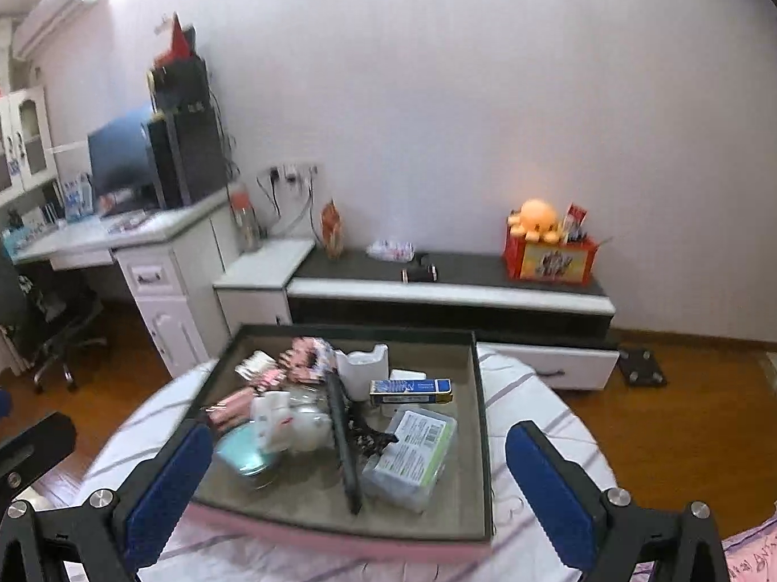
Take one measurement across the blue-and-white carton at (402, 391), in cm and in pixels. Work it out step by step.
Actual size ≈ 8.1 cm
Edges: (369, 392), (452, 390)
Apparent size = √((452 - 369)² + (392 - 390)²) = 83 px
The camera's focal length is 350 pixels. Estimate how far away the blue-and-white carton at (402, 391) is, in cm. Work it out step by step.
Depth = focal length · actual size / apparent size = 350 · 8.1 / 83 = 34.2 cm
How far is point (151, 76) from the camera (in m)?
0.872
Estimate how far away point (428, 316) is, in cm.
117.5
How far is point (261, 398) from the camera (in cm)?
28.9
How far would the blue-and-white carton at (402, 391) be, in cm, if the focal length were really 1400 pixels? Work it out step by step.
Depth = focal length · actual size / apparent size = 1400 · 8.1 / 83 = 136.6 cm
